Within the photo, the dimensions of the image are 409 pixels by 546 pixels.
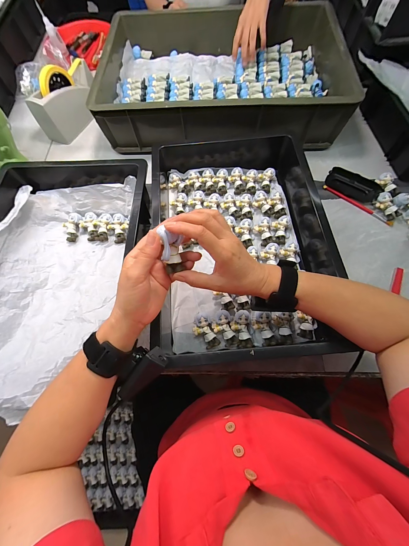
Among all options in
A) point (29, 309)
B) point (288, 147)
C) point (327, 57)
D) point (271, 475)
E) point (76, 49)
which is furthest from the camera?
point (76, 49)

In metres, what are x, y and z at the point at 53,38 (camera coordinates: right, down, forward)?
(-0.468, -0.726, 0.666)

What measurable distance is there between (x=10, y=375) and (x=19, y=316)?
12.0 centimetres

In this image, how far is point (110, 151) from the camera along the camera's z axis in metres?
0.55

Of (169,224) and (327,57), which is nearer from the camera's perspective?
(169,224)

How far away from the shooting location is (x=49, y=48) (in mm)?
604

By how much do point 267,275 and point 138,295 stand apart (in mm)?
165

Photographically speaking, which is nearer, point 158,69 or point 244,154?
point 244,154

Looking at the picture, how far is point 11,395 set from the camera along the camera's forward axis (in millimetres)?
278

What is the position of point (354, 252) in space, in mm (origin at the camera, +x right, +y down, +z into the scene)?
(299, -41, 429)

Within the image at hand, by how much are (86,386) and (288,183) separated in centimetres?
52.7

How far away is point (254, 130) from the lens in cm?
49.2

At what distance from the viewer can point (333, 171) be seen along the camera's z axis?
1.544ft

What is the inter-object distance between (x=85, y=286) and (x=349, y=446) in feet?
1.38

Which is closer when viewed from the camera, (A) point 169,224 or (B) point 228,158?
(A) point 169,224

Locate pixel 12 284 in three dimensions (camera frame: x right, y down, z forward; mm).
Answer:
(-347, 20, 388)

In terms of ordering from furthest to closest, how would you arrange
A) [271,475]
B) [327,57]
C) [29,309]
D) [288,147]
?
[327,57], [288,147], [29,309], [271,475]

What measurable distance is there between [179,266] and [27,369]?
27.6 centimetres

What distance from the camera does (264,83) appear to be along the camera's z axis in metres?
0.55

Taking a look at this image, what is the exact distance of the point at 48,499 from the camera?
19.9 centimetres

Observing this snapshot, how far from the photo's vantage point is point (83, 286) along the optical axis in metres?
0.40

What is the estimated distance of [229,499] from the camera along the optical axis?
0.623 feet

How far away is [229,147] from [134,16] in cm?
44.6
